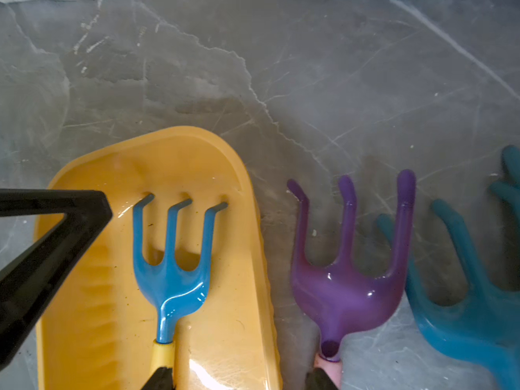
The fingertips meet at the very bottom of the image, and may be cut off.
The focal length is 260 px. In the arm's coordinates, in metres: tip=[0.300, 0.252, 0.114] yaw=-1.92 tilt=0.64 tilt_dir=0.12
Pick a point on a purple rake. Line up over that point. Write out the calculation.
Purple rake: pixel (347, 292)
Going straight down, the gripper lands at: (282, 319)
Gap right in the image ≈ 0.044 m
Gap up in the image ≈ 0.022 m
Image right, in the arm's axes = (cos(yaw), sin(yaw)) = (cos(-1.92), sin(-1.92)) = (-0.342, -0.940)
Image up, in the arm's axes = (-sin(yaw), cos(yaw)) = (0.940, -0.342)
Move = gap right · image right + gap up · image up = 0.044 · (-0.342, -0.940) + 0.022 · (0.940, -0.342) = (0.006, -0.049) m
Goal = tip + move = (0.300, 0.252) + (0.006, -0.049) = (0.306, 0.203) m
Distance to move = √(0.006² + (-0.049)²) = 0.049 m
Already lined up (within 0.02 m)? 0.049 ≥ 0.02, so no
